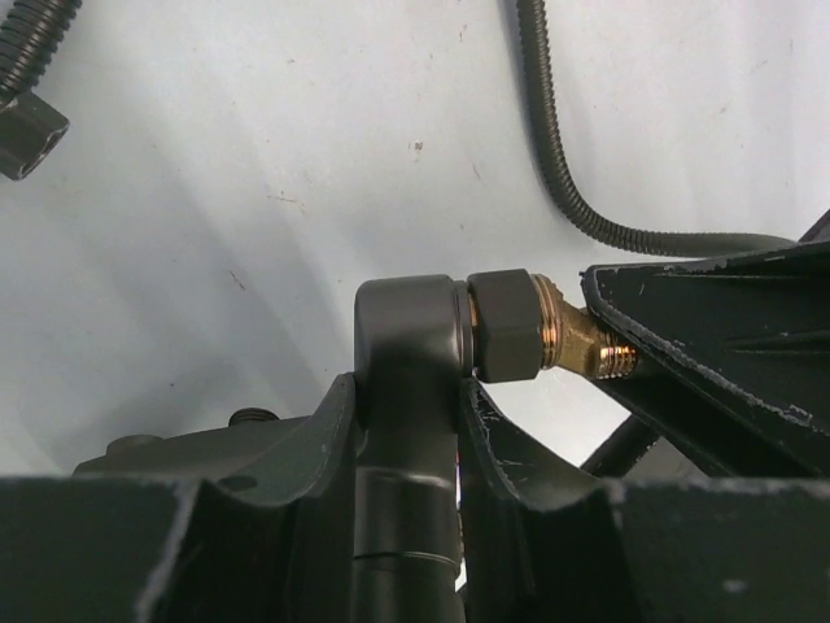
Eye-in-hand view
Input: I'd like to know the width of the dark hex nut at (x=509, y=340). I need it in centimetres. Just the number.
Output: 1.5
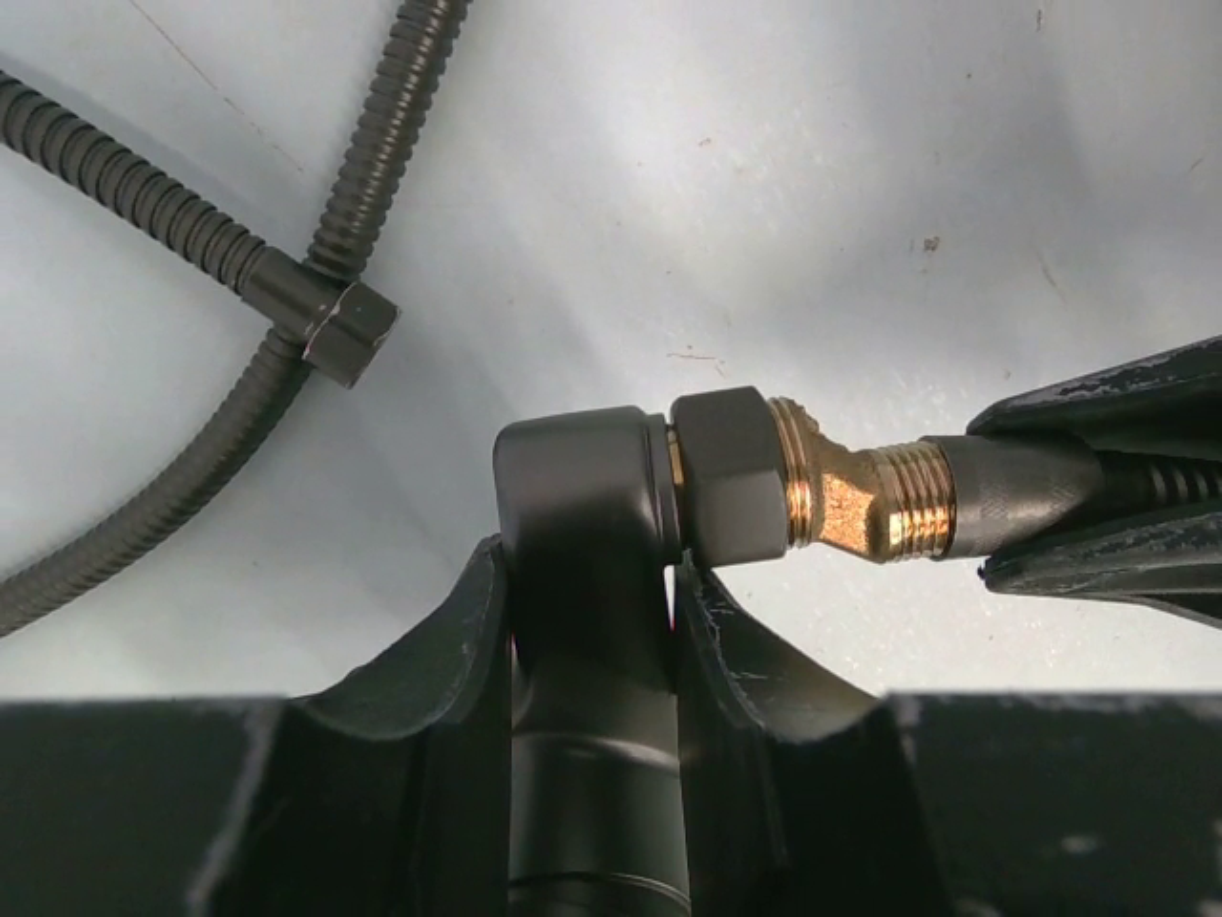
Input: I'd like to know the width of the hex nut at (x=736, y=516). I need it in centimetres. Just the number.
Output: 1.5
